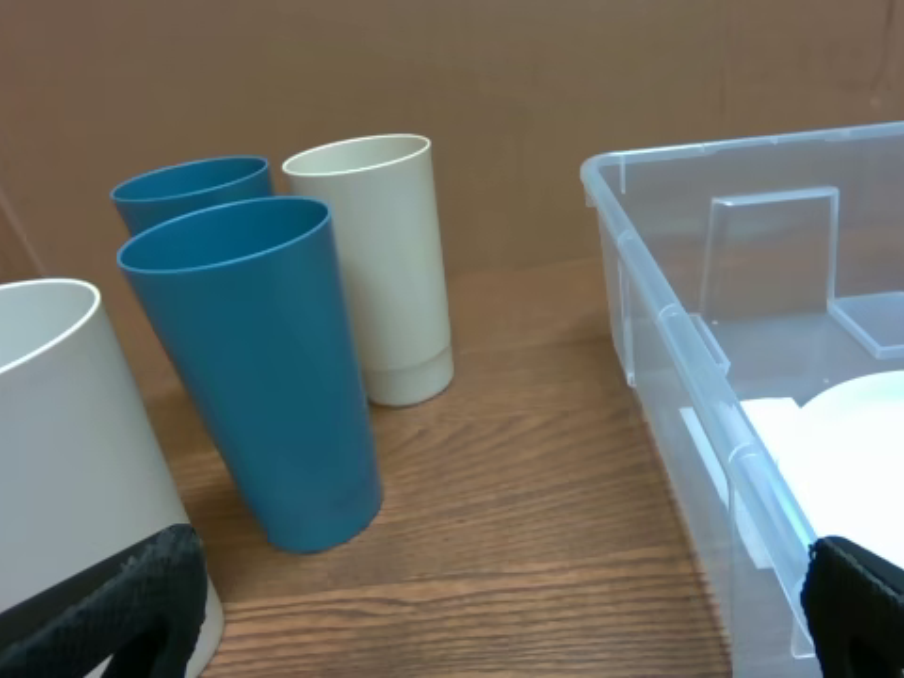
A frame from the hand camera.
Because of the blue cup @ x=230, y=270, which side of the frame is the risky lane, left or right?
Left
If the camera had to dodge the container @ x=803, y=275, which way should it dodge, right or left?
Left
